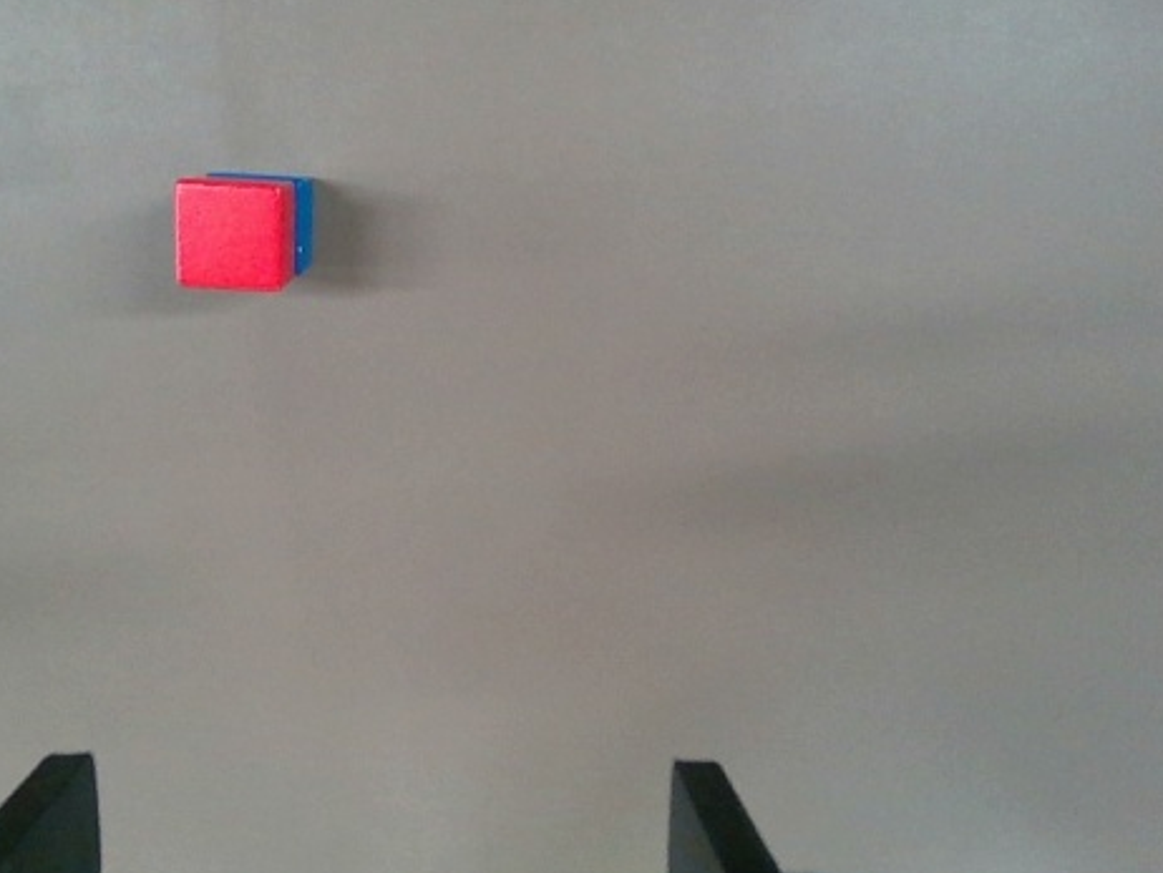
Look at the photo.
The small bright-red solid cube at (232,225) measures 0.049m across.
